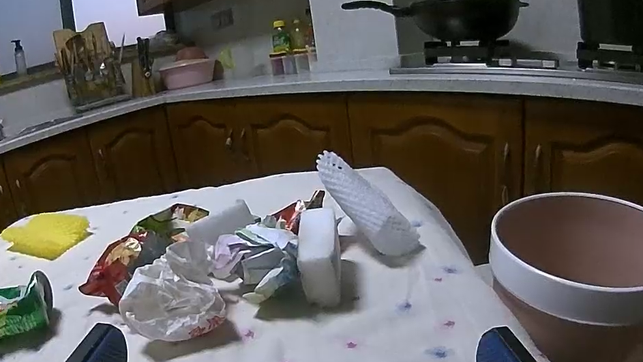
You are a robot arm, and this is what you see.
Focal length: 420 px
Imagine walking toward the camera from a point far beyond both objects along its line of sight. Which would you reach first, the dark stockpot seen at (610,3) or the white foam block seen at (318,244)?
the dark stockpot

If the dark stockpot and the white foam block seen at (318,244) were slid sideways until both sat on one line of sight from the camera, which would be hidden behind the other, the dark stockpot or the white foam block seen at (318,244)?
the dark stockpot

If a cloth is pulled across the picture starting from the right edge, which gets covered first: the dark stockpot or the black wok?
the dark stockpot

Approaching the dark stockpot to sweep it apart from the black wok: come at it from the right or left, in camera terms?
left

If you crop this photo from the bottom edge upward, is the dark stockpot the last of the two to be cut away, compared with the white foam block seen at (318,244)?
yes

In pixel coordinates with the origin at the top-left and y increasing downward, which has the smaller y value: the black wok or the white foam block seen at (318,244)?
the black wok

